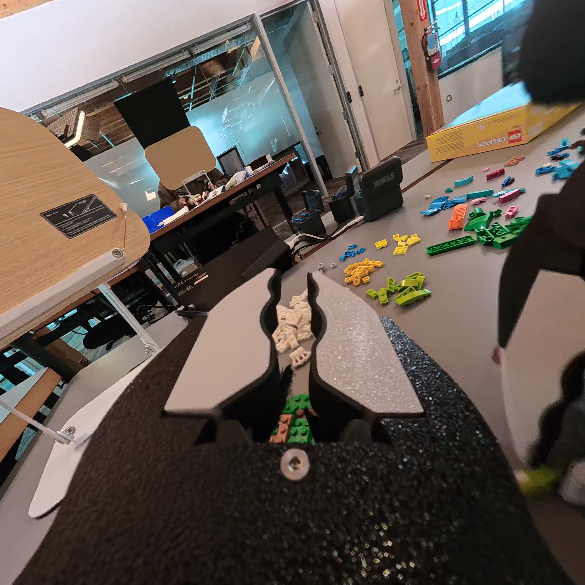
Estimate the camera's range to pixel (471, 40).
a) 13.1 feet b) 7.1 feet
a

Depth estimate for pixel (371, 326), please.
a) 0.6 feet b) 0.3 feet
b

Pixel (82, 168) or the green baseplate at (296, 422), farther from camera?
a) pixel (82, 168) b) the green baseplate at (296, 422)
a

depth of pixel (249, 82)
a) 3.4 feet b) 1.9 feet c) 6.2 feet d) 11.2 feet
d

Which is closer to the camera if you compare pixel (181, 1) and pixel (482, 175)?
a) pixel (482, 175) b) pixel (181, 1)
a

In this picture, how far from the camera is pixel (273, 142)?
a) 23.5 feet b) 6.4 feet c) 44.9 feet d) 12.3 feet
d

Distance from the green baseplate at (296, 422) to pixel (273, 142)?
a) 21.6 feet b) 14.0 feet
b

